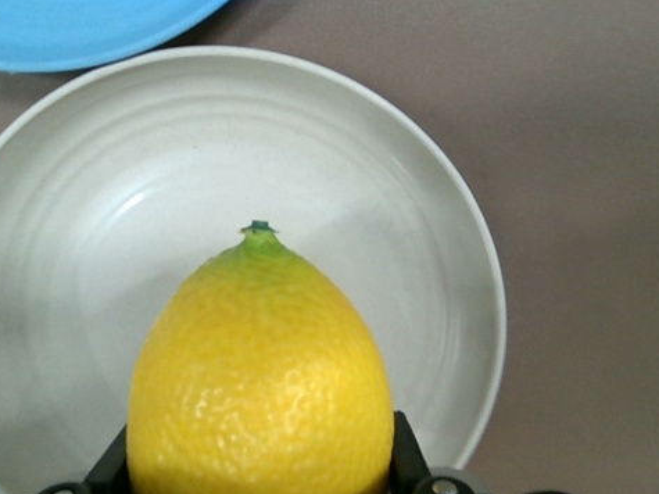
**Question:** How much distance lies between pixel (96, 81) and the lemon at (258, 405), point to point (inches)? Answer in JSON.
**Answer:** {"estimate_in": 4.7}

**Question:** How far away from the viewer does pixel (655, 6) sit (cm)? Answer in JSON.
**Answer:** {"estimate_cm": 19.8}

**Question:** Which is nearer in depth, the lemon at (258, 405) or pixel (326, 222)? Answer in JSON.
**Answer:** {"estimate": "lemon at (258, 405)"}

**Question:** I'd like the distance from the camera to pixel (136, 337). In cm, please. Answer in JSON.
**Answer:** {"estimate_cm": 21.3}

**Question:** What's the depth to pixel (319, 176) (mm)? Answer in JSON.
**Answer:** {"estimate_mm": 199}

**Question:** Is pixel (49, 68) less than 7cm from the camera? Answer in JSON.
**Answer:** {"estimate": false}

